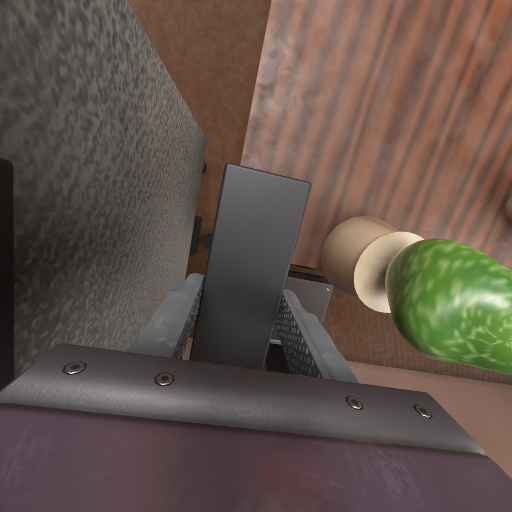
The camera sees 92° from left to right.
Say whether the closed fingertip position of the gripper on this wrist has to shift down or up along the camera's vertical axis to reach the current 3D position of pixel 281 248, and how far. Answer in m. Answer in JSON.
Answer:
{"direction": "up", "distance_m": 0.035}

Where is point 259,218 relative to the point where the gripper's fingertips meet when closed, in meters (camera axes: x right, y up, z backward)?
(0.014, 0.054, 0.027)

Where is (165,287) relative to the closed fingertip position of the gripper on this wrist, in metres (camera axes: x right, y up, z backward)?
(-0.145, -0.024, -0.246)

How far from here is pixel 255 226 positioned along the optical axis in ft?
0.516

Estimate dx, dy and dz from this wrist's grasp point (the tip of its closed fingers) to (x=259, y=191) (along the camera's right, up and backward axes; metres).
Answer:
(0.014, 0.070, 0.031)

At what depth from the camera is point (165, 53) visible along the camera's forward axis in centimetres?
104.2

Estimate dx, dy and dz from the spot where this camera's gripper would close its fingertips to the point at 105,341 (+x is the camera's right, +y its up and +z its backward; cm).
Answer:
(-12.5, -4.8, -4.2)

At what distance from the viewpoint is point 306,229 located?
45.9 cm

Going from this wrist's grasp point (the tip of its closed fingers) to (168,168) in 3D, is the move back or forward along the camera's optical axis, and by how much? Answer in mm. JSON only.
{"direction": "forward", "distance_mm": 132}

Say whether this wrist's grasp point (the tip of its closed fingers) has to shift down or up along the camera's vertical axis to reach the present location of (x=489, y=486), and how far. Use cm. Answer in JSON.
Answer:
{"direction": "down", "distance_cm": 1.7}

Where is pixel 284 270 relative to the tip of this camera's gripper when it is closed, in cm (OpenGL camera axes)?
(3.1, 2.0, 1.7)

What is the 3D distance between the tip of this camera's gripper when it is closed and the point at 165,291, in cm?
29.4

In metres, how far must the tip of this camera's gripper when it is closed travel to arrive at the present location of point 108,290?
0.118

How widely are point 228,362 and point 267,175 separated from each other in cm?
13.3

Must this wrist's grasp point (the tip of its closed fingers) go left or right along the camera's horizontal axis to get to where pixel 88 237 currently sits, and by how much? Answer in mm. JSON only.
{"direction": "left", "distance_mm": 101}

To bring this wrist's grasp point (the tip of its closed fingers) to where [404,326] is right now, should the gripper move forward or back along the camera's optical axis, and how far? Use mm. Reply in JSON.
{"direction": "forward", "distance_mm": 67}

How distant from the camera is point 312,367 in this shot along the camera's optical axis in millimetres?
103

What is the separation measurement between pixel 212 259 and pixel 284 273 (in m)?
0.049

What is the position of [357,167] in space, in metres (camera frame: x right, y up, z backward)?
(0.180, 0.157, -0.438)

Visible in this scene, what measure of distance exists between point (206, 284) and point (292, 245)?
62 millimetres
